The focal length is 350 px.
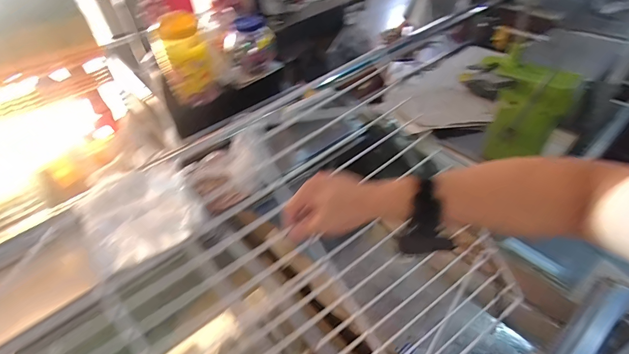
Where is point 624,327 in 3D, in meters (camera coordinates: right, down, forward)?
(0.711, 0.346, 0.808)

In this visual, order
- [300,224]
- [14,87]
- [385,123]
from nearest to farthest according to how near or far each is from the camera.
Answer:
[300,224]
[385,123]
[14,87]

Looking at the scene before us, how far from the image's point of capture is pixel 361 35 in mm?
2378

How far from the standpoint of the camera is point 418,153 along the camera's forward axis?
109.6 centimetres

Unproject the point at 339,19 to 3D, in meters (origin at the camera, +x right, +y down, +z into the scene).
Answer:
(0.163, -1.028, 2.299)

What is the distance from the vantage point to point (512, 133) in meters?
1.047

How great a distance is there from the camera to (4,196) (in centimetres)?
134.4

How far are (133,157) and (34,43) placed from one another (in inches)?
29.39

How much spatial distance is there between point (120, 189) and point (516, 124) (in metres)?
1.112

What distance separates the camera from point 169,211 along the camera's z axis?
0.880 metres

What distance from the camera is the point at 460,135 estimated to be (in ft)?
3.818

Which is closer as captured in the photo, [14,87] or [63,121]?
[14,87]

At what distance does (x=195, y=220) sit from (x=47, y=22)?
119.7 cm

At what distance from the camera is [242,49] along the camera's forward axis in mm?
1216

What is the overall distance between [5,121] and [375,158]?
4.664 ft

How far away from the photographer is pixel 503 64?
0.965 meters

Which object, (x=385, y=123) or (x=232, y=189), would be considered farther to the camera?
(x=385, y=123)

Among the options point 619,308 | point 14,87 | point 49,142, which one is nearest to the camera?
point 619,308

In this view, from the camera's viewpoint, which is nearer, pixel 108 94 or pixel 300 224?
pixel 300 224

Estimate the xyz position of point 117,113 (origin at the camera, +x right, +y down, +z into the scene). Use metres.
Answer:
(-0.860, -0.276, 1.522)

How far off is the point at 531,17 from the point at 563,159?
190.9cm

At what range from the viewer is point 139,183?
931mm

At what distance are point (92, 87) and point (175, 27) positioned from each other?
2.575ft
